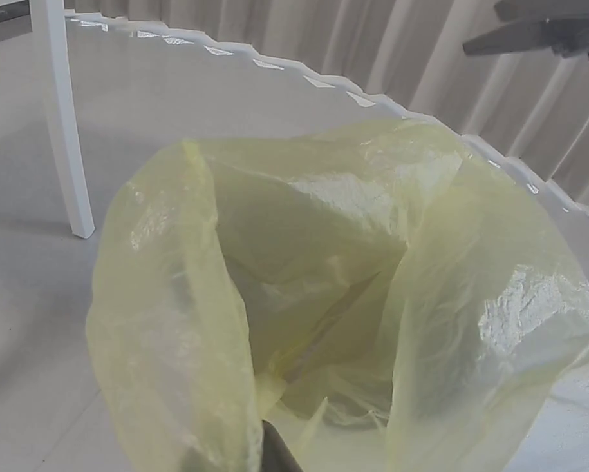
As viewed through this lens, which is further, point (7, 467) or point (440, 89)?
point (440, 89)

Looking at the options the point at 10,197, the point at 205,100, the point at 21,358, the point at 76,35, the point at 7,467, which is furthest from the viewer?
the point at 76,35

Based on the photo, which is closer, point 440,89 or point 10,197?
point 10,197

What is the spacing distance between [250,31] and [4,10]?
134.3 centimetres

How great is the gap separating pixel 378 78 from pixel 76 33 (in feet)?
4.201

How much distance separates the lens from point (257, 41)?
1.219 m

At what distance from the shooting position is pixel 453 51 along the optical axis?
102.9cm

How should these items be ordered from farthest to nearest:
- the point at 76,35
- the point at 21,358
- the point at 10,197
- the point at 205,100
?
the point at 76,35 → the point at 205,100 → the point at 10,197 → the point at 21,358

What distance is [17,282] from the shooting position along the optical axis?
1.146ft

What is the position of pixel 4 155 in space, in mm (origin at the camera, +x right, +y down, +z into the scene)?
(-573, -173, 503)

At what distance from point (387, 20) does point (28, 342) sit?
4.201 feet

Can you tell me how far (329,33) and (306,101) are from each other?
324 mm

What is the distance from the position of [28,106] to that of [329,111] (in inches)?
33.84

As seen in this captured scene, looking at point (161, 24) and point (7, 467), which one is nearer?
point (7, 467)

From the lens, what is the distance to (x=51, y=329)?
329 mm

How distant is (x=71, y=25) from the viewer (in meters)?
1.203

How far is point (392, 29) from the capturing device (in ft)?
3.387

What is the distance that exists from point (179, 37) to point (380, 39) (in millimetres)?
835

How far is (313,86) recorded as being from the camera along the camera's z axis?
1.160 meters

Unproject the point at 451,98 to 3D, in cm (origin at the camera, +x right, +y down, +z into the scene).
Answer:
(57.7, -48.6, 112.9)

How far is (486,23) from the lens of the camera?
941 millimetres

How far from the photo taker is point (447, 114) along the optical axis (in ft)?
3.823

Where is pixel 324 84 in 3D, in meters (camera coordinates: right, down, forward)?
(0.126, -0.563, 1.206)
